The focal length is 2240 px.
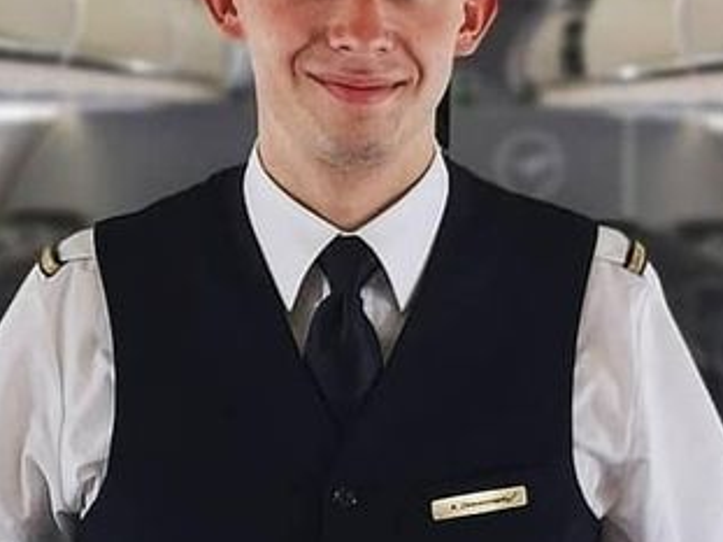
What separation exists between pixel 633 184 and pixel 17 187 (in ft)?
21.1

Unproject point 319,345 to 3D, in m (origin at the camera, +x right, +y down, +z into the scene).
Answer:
(-0.04, 0.07, 2.25)

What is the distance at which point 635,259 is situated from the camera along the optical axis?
7.48ft

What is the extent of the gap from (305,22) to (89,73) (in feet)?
28.5

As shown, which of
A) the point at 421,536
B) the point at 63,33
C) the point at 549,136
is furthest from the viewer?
the point at 549,136

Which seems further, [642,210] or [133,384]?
[642,210]

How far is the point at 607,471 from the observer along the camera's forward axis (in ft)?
7.31

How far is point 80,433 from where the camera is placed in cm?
223

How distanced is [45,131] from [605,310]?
21.2 metres

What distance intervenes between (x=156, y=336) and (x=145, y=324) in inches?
0.7

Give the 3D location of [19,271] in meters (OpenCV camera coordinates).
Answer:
(-2.14, 0.00, 14.00)

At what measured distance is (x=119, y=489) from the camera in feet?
7.19

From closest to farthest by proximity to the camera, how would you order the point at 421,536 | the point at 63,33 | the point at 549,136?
the point at 421,536 → the point at 63,33 → the point at 549,136

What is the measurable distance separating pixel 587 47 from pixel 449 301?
554 inches

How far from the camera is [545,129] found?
22648mm

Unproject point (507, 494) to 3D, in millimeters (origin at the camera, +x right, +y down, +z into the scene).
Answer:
(143, 218, 2181)

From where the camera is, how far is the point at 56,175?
23074 millimetres

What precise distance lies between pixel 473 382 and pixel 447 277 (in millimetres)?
116

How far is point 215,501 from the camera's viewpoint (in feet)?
7.19

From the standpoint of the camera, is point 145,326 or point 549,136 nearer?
point 145,326

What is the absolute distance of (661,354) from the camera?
7.32ft

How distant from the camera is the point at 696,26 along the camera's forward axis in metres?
10.1

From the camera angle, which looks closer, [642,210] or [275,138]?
[275,138]
